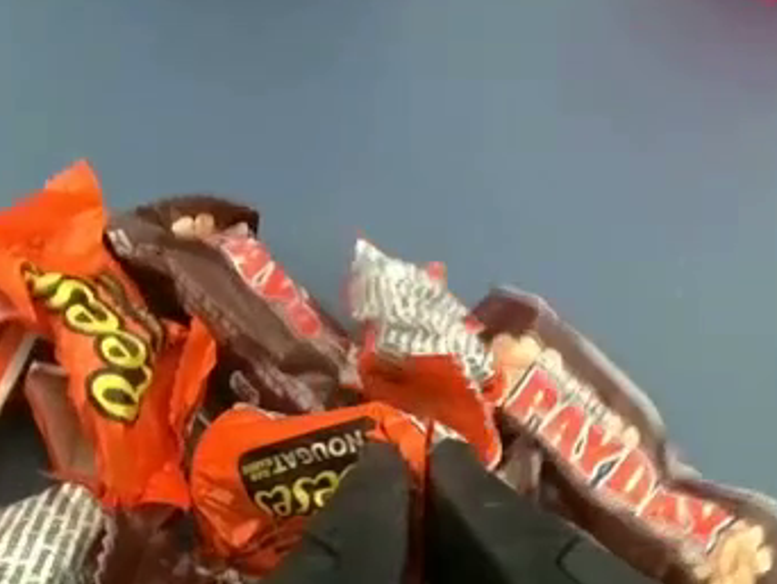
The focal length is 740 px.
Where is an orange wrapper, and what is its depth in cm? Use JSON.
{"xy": [44, 278], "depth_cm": 13.3}
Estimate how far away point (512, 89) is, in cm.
26.3
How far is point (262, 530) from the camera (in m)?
0.120
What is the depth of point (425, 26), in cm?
27.0
